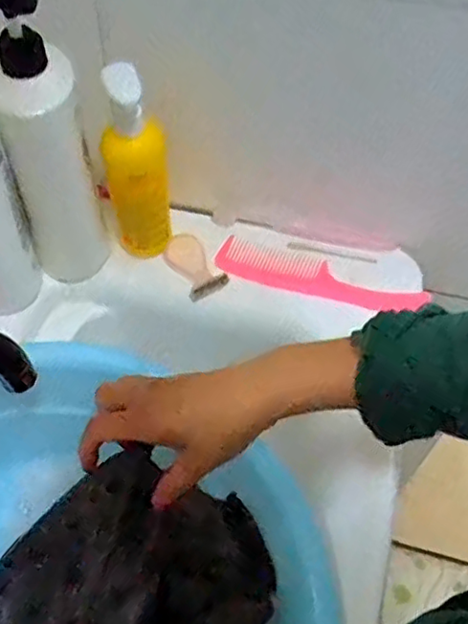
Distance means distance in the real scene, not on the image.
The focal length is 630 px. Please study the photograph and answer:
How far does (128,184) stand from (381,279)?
26.8 cm

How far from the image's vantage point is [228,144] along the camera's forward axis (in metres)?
0.671

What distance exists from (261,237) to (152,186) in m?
0.150

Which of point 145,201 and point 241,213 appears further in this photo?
point 241,213

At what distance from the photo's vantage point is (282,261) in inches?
25.92

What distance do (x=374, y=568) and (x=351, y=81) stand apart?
0.420 meters

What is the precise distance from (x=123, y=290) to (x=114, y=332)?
46 mm

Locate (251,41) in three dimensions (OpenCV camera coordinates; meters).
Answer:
(0.015, -0.249, 0.596)

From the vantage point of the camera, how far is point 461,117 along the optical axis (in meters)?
0.584

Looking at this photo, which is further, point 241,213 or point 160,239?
point 241,213

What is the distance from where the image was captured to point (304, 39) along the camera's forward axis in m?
0.575

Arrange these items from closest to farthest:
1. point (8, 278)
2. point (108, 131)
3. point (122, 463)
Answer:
point (122, 463) → point (108, 131) → point (8, 278)

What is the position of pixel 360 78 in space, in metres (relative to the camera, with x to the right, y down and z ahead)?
(0.113, -0.210, 0.588)

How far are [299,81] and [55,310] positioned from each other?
1.077ft

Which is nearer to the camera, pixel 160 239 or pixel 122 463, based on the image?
pixel 122 463

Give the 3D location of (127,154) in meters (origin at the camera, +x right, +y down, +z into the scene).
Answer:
(-0.091, -0.133, 0.534)

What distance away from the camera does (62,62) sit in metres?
0.483

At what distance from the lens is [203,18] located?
59.1 centimetres

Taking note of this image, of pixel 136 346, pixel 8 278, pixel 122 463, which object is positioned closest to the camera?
pixel 122 463

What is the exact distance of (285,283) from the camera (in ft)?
2.062

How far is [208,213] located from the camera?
693 mm

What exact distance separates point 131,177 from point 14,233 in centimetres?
11.7

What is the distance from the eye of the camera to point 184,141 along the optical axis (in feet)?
2.191
